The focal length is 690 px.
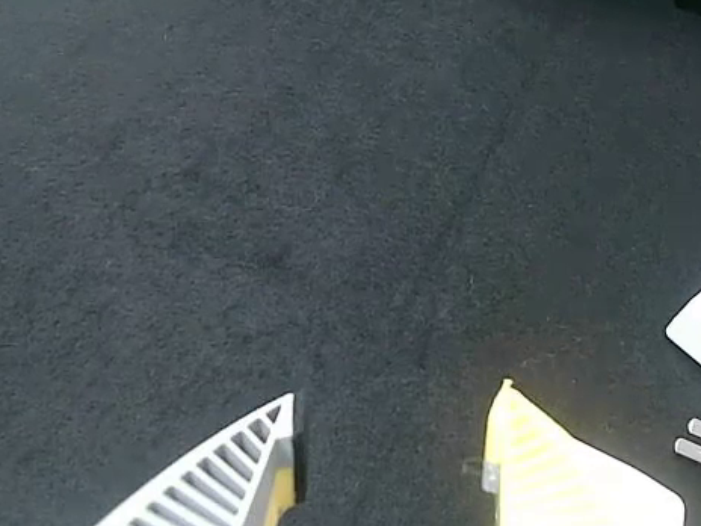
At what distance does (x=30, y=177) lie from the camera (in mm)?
272

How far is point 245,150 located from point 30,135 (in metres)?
0.09

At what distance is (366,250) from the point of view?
26.7cm

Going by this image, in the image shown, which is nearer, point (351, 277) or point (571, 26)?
point (351, 277)

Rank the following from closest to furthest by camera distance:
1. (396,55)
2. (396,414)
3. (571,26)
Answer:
(396,414) → (396,55) → (571,26)

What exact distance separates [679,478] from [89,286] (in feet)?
0.69

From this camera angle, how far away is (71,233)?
258 mm

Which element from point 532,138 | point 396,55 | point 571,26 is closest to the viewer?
point 532,138

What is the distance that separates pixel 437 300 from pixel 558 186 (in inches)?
3.35

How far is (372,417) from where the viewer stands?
224mm

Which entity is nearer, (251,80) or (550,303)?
(550,303)

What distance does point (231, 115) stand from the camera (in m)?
0.31

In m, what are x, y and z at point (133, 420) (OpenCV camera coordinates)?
(-0.069, 0.050, 0.216)

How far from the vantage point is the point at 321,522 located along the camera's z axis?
202 millimetres

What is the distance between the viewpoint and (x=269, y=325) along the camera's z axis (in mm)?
242

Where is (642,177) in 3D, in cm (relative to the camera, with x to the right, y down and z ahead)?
(12.9, -3.7, 30.8)

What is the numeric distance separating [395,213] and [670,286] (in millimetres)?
111

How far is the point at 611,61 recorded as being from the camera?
0.36 metres

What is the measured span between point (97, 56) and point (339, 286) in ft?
0.55

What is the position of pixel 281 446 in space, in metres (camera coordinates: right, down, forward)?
(-0.010, 0.028, 0.103)

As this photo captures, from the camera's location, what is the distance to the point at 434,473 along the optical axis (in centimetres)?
21.5

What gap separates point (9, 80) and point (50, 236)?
0.09 meters

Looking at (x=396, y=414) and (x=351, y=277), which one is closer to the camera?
(x=396, y=414)
